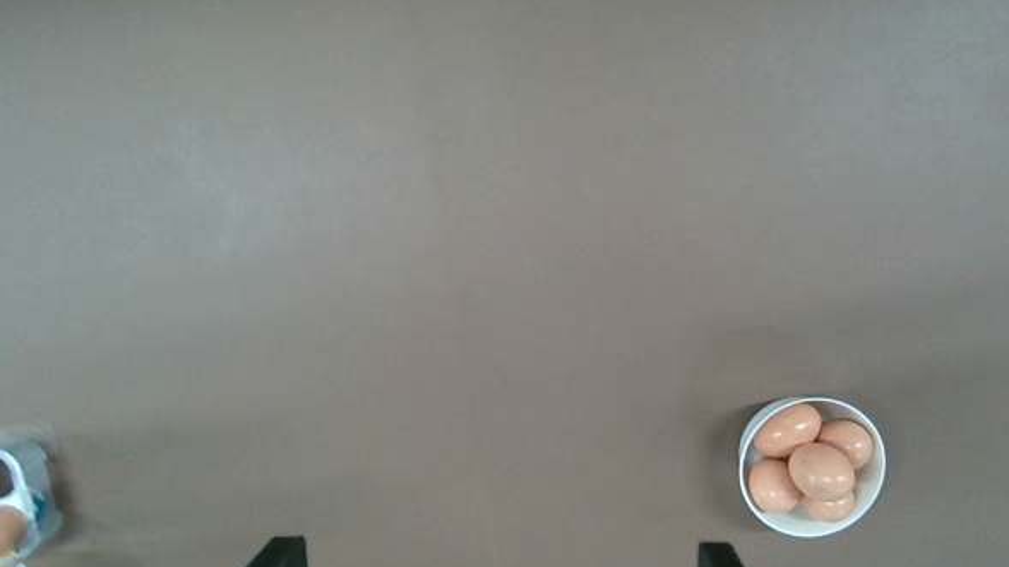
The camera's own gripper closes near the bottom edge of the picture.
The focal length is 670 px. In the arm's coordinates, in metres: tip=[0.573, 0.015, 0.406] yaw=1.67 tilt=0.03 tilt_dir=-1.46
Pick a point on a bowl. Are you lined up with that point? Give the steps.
Bowl: pixel (797, 525)
Spot straight below the gripper: (548, 329)
Error right in the image ≈ 0.203 m
Error up in the image ≈ -0.157 m
Image right, in the arm's axes = (cos(yaw), sin(yaw)) = (cos(1.67), sin(1.67)) = (-0.099, 0.995)
Image up, in the arm's axes = (-sin(yaw), cos(yaw)) = (-0.995, -0.099)
Move = error right × image right + error up × image up = 0.203 × (-0.099, 0.995) + (-0.157) × (-0.995, -0.099) = (0.136, 0.218) m
New position = tip + move = (0.573, 0.015) + (0.136, 0.218) = (0.709, 0.233) m
Distance to move = √(0.136² + 0.218²) = 0.257 m
Lined up (within 0.02 m)? 0.257 ≥ 0.02, so no
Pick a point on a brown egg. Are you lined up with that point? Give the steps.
Brown egg: pixel (794, 427)
Spot straight below the gripper: (548, 329)
Error right in the image ≈ 0.198 m
Error up in the image ≈ -0.076 m
Image right, in the arm's axes = (cos(yaw), sin(yaw)) = (cos(1.67), sin(1.67)) = (-0.099, 0.995)
Image up, in the arm's axes = (-sin(yaw), cos(yaw)) = (-0.995, -0.099)
Move = error right × image right + error up × image up = 0.198 × (-0.099, 0.995) + (-0.076) × (-0.995, -0.099) = (0.056, 0.205) m
New position = tip + move = (0.573, 0.015) + (0.056, 0.205) = (0.629, 0.220) m
Distance to move = √(0.056² + 0.205²) = 0.213 m
Lined up (within 0.02 m)? 0.213 ≥ 0.02, so no
